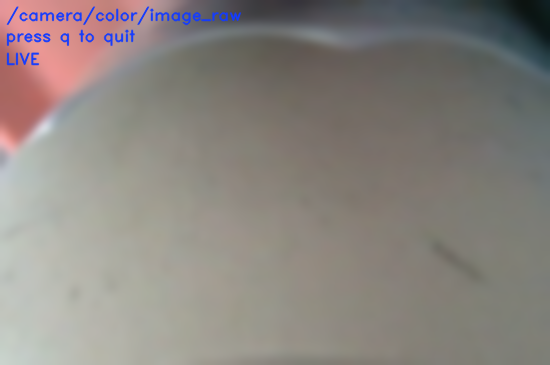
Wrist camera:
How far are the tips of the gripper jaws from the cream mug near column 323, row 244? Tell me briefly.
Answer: The cream mug near column 323, row 244 lies roughly 0.054 metres from the fingertips.
